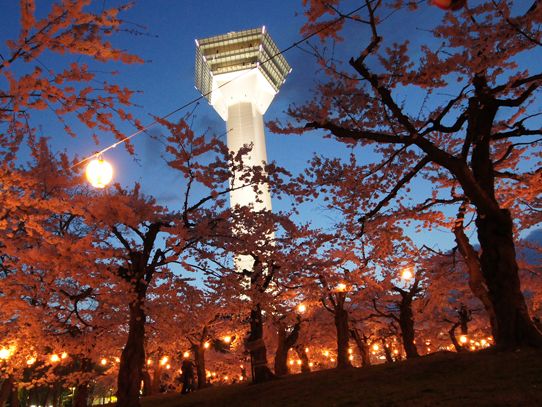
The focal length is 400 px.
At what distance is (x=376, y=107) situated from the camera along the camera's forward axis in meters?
12.2

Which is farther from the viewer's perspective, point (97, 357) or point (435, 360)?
point (97, 357)

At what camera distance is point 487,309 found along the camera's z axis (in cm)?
1572

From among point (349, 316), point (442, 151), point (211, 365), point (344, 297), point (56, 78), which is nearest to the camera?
point (56, 78)

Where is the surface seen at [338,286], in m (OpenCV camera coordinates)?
(3.37, 4.26, 20.67)

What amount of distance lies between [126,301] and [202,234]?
4.35 meters

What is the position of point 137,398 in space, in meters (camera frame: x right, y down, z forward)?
(-4.74, 6.86, 13.71)

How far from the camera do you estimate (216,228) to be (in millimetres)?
16755

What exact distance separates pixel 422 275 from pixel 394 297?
29.8ft

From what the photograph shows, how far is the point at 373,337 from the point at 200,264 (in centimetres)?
3165

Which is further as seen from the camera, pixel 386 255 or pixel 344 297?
pixel 344 297

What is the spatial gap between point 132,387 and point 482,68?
46.5ft

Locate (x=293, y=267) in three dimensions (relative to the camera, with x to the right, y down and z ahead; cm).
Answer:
(103, 310, 1934)

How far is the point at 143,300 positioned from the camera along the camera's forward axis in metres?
13.4

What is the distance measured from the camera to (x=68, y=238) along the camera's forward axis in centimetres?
1000

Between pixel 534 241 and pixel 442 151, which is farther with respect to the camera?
pixel 534 241

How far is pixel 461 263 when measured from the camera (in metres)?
27.5

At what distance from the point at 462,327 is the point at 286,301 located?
15766mm

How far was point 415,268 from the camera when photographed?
2259 cm

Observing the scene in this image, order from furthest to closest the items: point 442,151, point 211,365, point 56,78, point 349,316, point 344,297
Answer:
point 211,365 > point 349,316 > point 344,297 > point 442,151 > point 56,78

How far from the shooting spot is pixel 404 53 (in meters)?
11.5

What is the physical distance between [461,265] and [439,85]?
19377 millimetres

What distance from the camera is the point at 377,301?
3136cm
